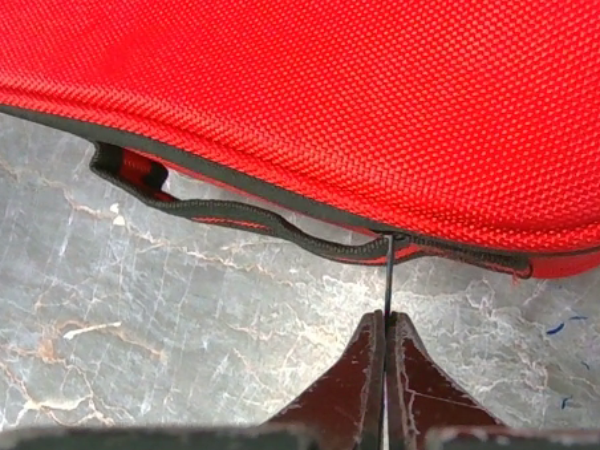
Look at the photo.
depth to the spot at pixel (406, 288) (inches): 8.8
depth at the spot at pixel (406, 345) (inches): 4.5
the spot at pixel (247, 31) depth (from camera) (inches): 6.0
closer one (the spot at pixel (530, 324), the spot at pixel (451, 15)): spot at pixel (451, 15)
the spot at pixel (280, 341) depth (from camera) (inches): 9.6
distance between the spot at pixel (406, 288) and the spot at pixel (530, 324) (inches): 1.9
line length the spot at pixel (280, 341) to the spot at pixel (451, 15) (inches): 6.1
depth at the spot at pixel (505, 98) (inches): 4.8
